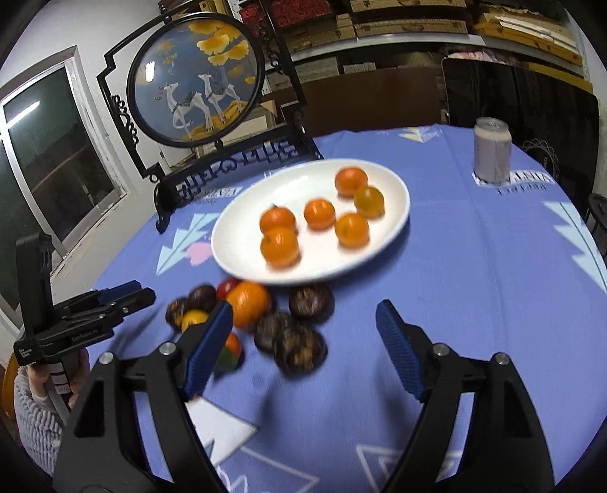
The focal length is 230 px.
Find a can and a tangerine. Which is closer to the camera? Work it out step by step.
Can: at (489, 161), depth ≈ 24.4 cm
Tangerine: at (319, 212), depth ≈ 26.9 cm
Depths: 24.4 < 26.9
Closer: can
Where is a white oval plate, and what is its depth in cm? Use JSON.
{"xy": [237, 237], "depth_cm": 31.3}
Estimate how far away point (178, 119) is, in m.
0.390
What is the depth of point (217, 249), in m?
0.271
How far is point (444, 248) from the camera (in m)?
0.213
